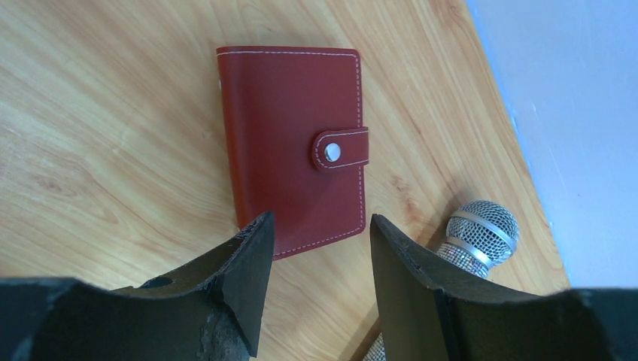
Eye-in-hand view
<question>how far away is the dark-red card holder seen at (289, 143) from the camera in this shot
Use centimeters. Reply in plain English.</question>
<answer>The z-distance from the camera to the dark-red card holder seen at (289, 143) is 16.2 cm.</answer>
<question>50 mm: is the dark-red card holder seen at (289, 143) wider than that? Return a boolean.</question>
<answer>true</answer>
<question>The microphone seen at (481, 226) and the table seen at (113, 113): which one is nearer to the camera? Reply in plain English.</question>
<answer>In the comparison between the microphone seen at (481, 226) and the table seen at (113, 113), the closer to the camera is the table.</answer>
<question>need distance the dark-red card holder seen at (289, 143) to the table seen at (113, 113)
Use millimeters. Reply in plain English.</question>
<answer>Going straight from the dark-red card holder seen at (289, 143) to the table seen at (113, 113) covers 77 mm.</answer>
